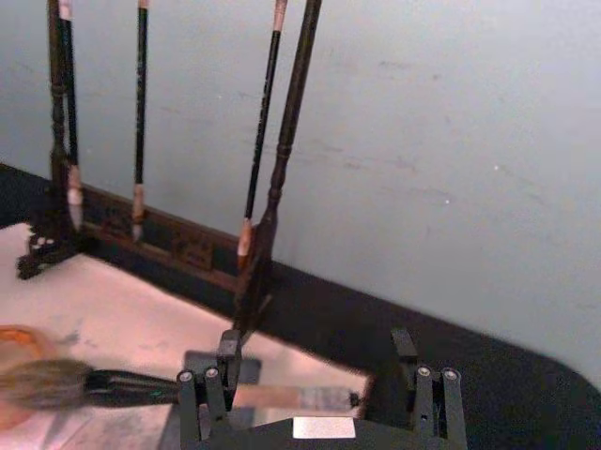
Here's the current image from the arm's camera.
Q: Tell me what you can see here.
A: A dark wooden rack with slim brushes hanging from it stands on a table against a pale wall, with a large brush lying in front of it near my gripper.
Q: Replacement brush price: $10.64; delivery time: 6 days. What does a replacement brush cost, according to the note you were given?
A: $10.64
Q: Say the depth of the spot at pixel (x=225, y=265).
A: 0.422 metres
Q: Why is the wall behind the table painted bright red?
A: It isn't red; the wall is a pale bluish grey.
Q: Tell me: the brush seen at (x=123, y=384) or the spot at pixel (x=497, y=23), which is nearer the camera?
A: The brush seen at (x=123, y=384)
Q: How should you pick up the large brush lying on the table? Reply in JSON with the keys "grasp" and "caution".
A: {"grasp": "Close the jaws gently across the handle, away from the bristles", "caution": "Lift slowly and avoid squashing the bristles or knocking the rack behind it"}
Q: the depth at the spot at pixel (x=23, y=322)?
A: 0.351 metres
